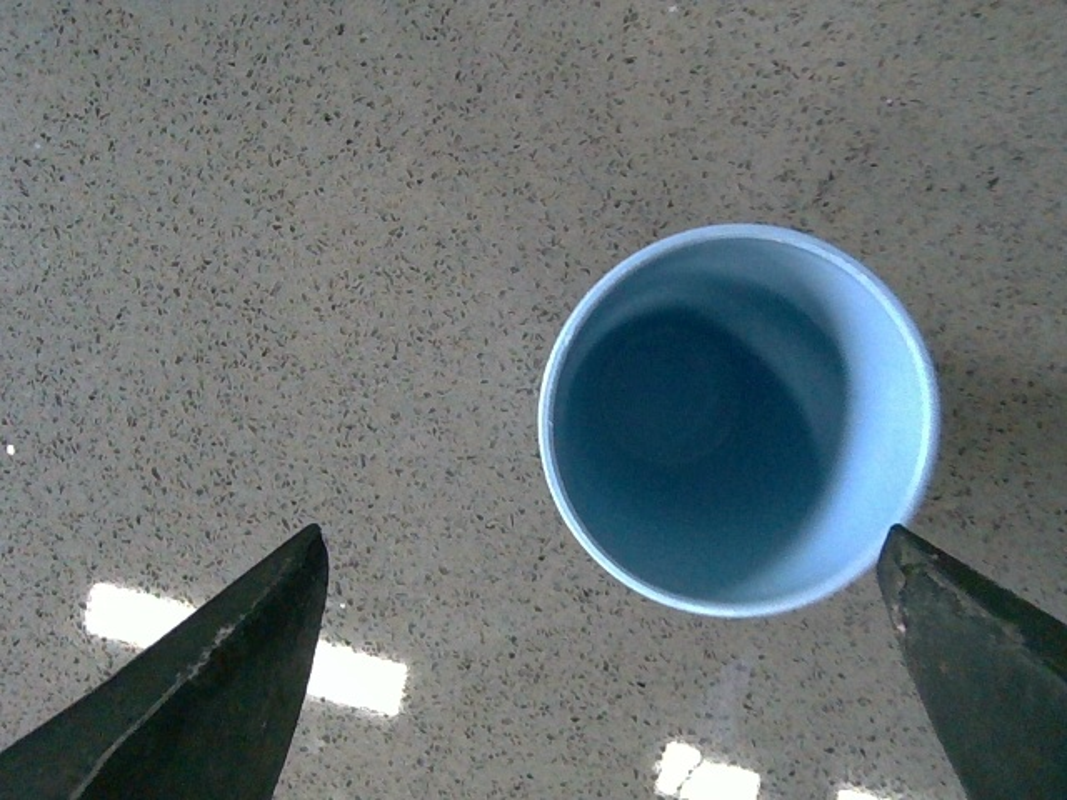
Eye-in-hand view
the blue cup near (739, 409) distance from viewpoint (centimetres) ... 23
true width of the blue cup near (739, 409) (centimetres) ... 8
